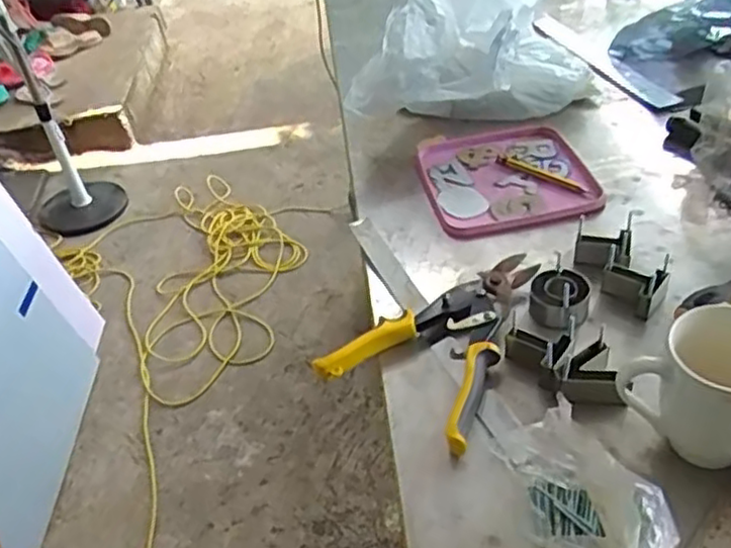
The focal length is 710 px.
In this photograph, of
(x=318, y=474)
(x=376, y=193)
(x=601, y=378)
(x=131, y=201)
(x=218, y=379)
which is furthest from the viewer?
(x=131, y=201)

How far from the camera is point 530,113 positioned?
0.949m

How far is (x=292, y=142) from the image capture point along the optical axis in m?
2.392

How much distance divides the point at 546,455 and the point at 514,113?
578mm

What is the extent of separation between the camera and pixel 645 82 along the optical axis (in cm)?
99.9

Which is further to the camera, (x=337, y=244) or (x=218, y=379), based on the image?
(x=337, y=244)

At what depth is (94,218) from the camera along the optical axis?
2323 mm

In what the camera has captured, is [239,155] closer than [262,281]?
No

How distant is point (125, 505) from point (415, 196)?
0.998m

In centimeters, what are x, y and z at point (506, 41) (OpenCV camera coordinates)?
(16.9, -27.9, 85.2)

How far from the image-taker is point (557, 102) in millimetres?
953

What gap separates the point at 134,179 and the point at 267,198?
1.683 feet

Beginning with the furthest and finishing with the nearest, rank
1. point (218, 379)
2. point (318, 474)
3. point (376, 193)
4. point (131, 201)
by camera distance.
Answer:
point (131, 201), point (218, 379), point (318, 474), point (376, 193)

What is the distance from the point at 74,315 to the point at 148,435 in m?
0.355

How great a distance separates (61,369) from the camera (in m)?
1.604

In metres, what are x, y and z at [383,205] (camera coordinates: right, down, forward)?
(0.021, -0.079, 0.825)

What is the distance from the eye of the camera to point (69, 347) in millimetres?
1651

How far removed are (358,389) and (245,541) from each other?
0.412 metres

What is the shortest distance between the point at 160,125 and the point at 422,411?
228.0 cm

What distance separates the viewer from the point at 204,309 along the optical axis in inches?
74.36

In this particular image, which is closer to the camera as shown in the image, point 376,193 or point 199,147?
point 376,193

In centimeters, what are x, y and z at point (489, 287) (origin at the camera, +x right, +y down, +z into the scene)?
(12.1, 1.3, 68.8)

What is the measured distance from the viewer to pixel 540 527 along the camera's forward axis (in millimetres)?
474
